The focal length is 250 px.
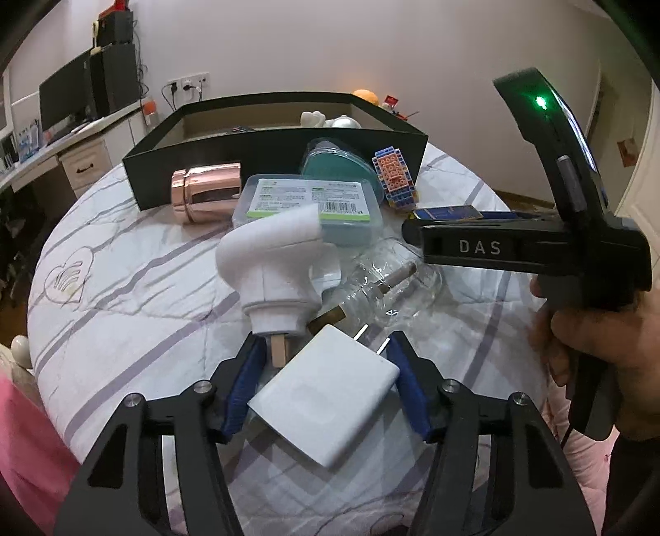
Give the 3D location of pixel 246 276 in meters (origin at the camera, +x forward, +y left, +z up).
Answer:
(0.106, 0.034, -0.002)

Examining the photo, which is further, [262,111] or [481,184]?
[262,111]

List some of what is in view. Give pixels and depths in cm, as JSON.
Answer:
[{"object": "white plug", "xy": [274, 268], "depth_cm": 10.3}, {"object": "white charger", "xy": [326, 393], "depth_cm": 8.6}, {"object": "black box", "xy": [264, 158], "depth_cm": 18.9}]

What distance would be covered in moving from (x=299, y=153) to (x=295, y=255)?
0.425 feet

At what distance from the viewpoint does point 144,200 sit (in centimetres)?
18.1

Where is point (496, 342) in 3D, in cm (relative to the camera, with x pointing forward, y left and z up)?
(12.0, -10.0, -4.1)

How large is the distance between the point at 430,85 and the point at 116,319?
1766mm

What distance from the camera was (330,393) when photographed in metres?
0.086

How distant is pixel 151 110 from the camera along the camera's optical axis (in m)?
0.904

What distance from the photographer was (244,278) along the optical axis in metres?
0.106

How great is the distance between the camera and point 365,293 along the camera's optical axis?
0.416 ft

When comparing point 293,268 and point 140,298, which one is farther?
point 140,298

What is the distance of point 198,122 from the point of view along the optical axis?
0.318m

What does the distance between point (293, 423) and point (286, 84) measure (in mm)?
1490

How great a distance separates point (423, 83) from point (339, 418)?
5.663ft

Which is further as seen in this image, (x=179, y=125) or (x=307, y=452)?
(x=179, y=125)

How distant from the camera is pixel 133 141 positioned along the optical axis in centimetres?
86.6

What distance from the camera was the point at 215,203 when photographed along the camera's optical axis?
0.162 metres
